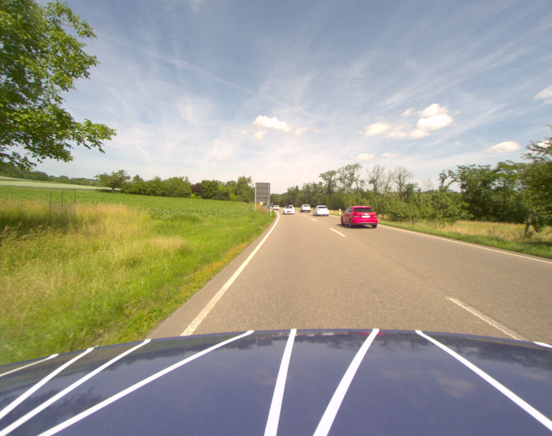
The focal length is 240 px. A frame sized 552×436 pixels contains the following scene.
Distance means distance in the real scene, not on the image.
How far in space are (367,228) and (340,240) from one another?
2.73 m

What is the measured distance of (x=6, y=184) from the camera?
68234 mm

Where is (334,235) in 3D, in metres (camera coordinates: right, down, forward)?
(3.18, 0.92, 12.77)

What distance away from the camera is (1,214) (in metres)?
12.8

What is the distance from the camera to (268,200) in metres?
41.2

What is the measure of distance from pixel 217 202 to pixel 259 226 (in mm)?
59127

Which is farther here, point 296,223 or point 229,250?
point 296,223

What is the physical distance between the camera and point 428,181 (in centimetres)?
7196

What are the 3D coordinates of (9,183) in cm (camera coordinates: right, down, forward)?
(-6925, -916, 6928)

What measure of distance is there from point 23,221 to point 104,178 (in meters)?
80.9

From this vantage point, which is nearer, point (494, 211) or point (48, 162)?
point (48, 162)

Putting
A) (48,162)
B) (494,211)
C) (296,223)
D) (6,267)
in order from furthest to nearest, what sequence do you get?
1. (494,211)
2. (296,223)
3. (48,162)
4. (6,267)

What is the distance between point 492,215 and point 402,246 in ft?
228

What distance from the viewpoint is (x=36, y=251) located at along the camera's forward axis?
628cm

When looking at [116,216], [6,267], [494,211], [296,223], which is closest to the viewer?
[6,267]

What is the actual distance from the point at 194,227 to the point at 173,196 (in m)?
70.2

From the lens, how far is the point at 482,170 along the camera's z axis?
60895 mm

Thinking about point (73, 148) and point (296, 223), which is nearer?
point (73, 148)

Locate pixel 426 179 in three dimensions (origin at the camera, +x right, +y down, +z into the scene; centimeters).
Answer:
(4842, -1226, 7347)

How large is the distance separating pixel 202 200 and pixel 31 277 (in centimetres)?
7175

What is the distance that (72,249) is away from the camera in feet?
24.1

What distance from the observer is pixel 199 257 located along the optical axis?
315 inches

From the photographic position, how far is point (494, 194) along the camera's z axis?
5388 cm
